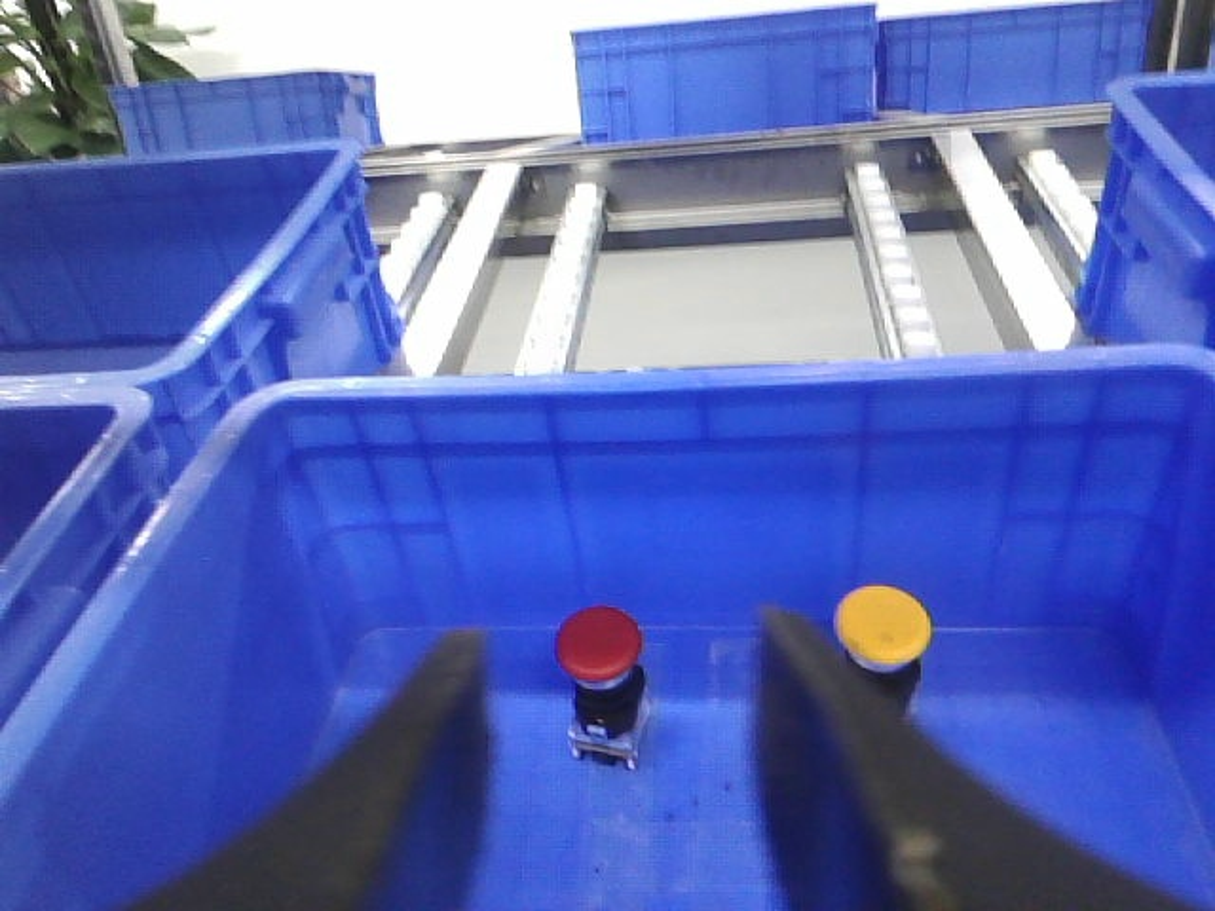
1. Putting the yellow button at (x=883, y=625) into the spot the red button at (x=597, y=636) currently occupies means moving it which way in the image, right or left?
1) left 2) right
1
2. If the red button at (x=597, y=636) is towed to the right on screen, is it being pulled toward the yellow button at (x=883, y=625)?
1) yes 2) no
1
